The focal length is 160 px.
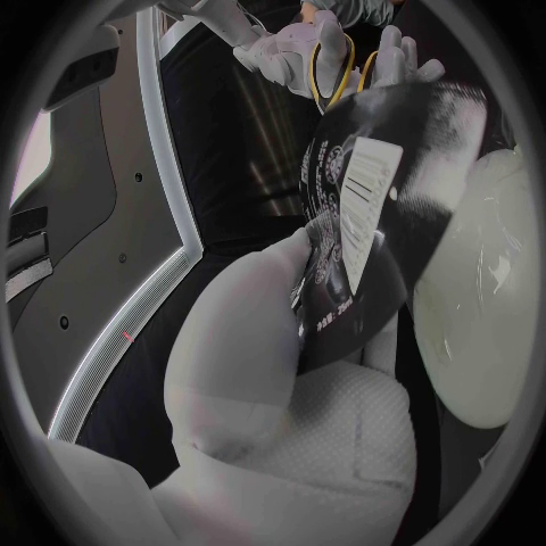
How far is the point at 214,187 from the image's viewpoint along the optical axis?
142.7cm

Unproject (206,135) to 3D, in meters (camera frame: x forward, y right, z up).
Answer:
(1.189, -0.647, 1.040)

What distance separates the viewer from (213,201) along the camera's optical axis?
1507 mm

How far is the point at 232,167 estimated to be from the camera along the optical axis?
4.242ft

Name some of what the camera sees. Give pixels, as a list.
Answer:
- dark foil packet (364,228)
- white label (367,187)

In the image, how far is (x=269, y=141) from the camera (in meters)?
1.12

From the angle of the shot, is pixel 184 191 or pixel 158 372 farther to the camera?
pixel 184 191

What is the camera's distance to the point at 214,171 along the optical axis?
134.6cm

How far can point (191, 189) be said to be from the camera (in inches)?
59.18

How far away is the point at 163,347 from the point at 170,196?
116.7 cm

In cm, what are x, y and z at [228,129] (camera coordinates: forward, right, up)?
(113.0, -41.1, 101.9)

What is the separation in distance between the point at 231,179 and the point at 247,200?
0.756 feet

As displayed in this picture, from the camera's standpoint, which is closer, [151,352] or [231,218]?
[151,352]

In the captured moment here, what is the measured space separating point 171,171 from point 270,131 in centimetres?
105.8

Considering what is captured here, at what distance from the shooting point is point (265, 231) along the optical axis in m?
1.50

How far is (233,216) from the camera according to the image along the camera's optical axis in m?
1.52

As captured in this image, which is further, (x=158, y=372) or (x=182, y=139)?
(x=182, y=139)

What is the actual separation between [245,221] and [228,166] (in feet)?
1.51
